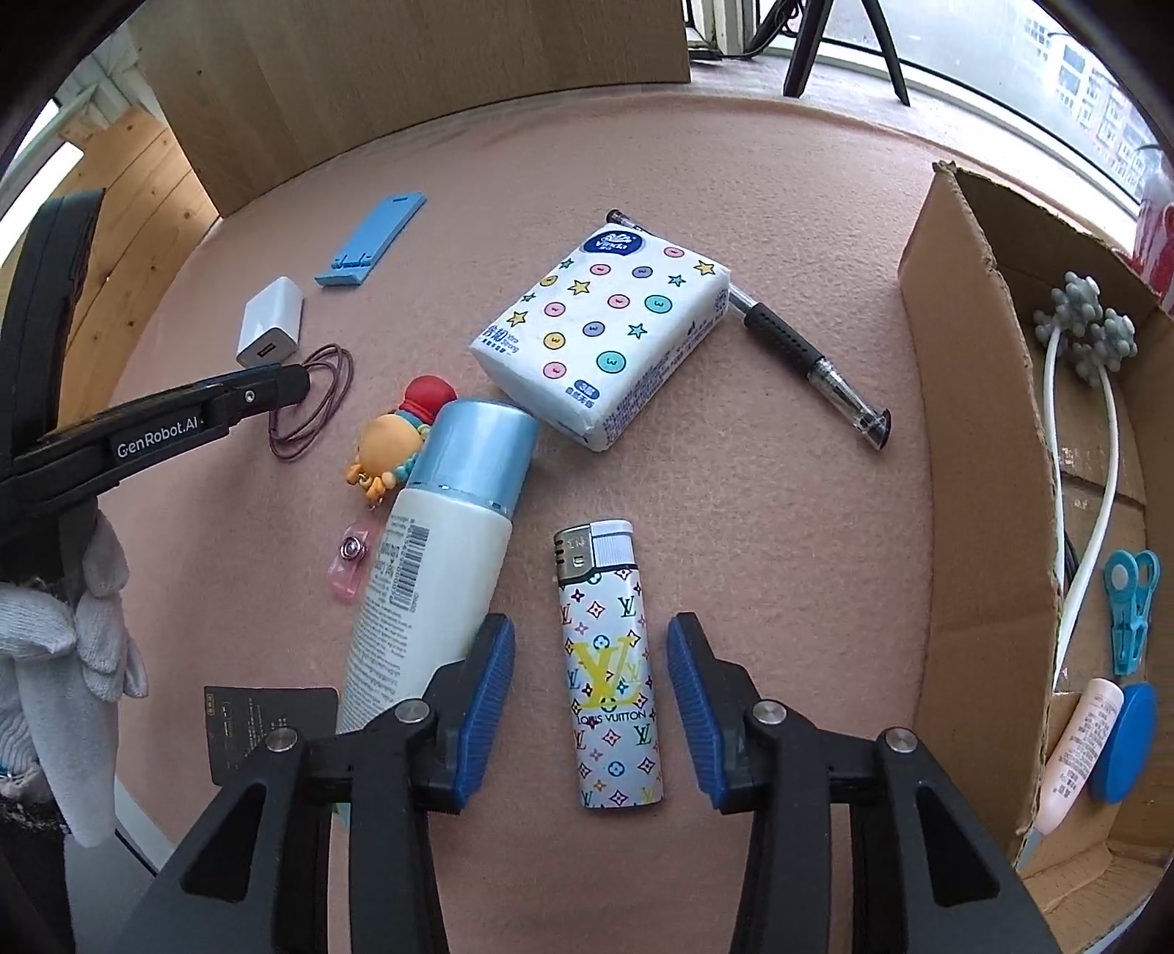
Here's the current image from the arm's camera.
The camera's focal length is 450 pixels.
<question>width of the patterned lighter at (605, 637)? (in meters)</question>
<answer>0.023 m</answer>
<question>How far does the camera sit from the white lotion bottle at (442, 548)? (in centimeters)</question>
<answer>11.3 cm</answer>
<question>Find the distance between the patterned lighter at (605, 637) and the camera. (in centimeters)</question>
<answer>11.8 cm</answer>
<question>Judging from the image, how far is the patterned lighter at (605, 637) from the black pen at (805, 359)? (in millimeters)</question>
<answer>110 mm</answer>
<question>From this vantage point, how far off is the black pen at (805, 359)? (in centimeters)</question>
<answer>13.3 cm</answer>
